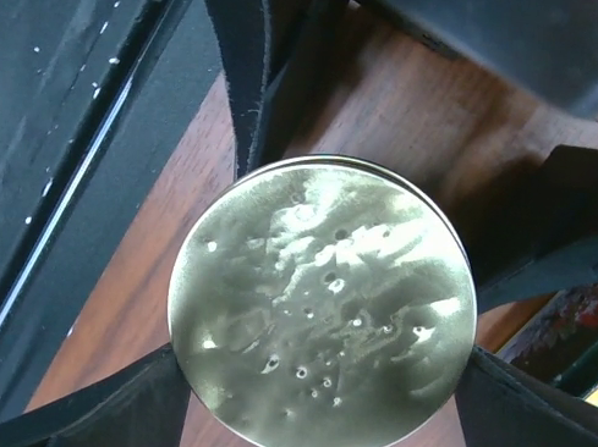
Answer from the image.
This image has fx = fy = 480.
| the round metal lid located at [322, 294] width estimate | 8.0 cm |
